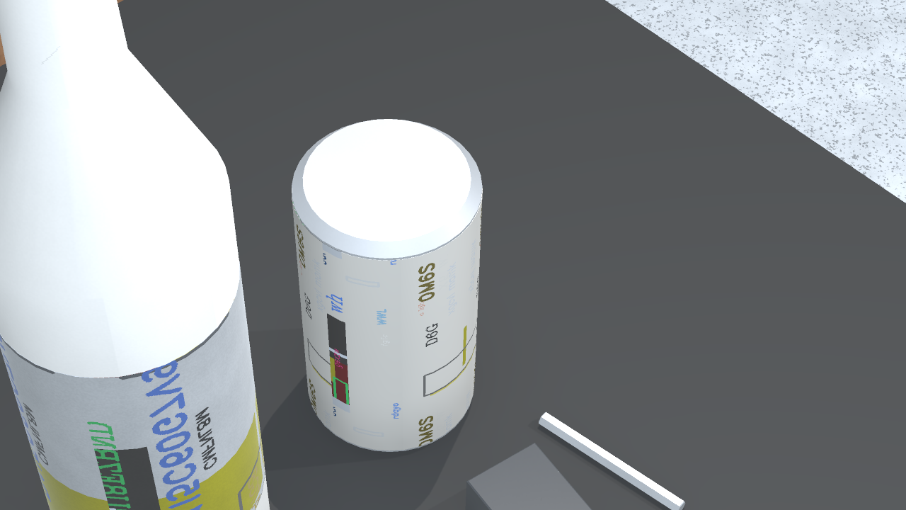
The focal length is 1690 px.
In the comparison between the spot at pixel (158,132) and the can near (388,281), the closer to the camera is the spot at pixel (158,132).
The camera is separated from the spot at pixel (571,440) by 65.3 cm.
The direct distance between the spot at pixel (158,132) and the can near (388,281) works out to 13.6 cm.
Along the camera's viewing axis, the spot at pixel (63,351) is 48.1 cm out.
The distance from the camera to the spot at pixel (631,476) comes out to 64.2 cm.
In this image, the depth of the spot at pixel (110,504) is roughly 54.0 cm.
